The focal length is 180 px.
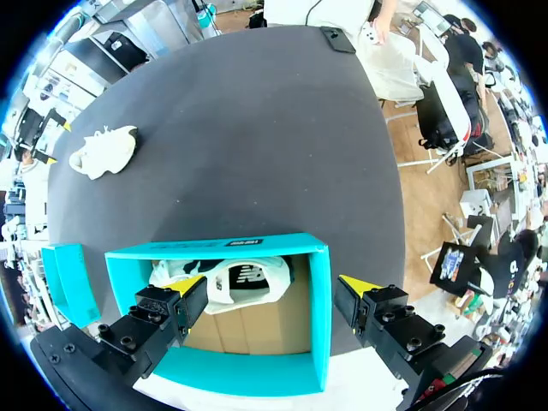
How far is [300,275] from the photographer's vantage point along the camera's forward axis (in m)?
0.336

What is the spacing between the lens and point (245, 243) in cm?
27.0

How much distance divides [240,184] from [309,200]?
13.8cm

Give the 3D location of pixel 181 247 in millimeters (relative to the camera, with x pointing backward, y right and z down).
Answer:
(-262, -147, 61)

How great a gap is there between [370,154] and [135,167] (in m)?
0.567

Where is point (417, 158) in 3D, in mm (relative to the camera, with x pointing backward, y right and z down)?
(-1089, 1189, -418)

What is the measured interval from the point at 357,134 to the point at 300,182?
0.175m

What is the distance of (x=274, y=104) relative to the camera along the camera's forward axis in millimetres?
351

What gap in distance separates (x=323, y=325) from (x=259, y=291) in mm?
119

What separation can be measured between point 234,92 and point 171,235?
1.182 feet

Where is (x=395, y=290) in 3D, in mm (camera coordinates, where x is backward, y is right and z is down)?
(-68, 61, 40)

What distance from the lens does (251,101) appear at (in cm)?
35.4

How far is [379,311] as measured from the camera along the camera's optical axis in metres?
0.061

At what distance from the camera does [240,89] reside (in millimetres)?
356

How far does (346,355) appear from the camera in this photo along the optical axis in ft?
1.066

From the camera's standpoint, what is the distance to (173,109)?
1.188 ft

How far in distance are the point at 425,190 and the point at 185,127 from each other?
5.321 ft

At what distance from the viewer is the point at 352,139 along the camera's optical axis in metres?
0.343
